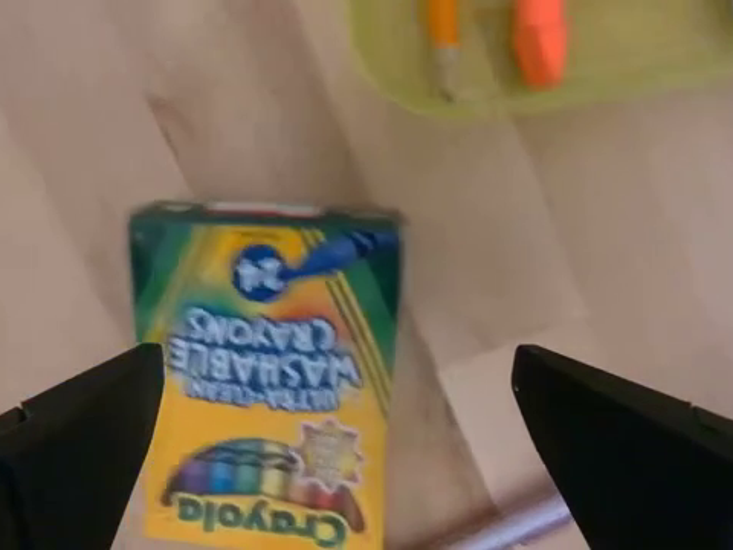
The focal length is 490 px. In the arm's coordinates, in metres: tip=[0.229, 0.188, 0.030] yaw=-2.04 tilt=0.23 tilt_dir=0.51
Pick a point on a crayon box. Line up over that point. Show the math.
Crayon box: at (268, 280)
Spot straight below the gripper: (352, 331)
Error right in the image ≈ -0.021 m
Error up in the image ≈ 0.013 m
Image right, in the arm's axes = (cos(yaw), sin(yaw)) = (cos(-2.04), sin(-2.04)) = (-0.452, -0.892)
Image up, in the arm's axes = (-sin(yaw), cos(yaw)) = (0.892, -0.452)
Move = error right * image right + error up * image up = -0.021 * (-0.452, -0.892) + 0.013 * (0.892, -0.452) = (0.021, 0.013) m
Target = tip + move = (0.229, 0.188) + (0.021, 0.013) = (0.250, 0.201) m
Distance to move = sqrt(0.021^2 + 0.013^2) = 0.025 m
Lined up already (within 0.02 m)? 0.025 >= 0.02, so no
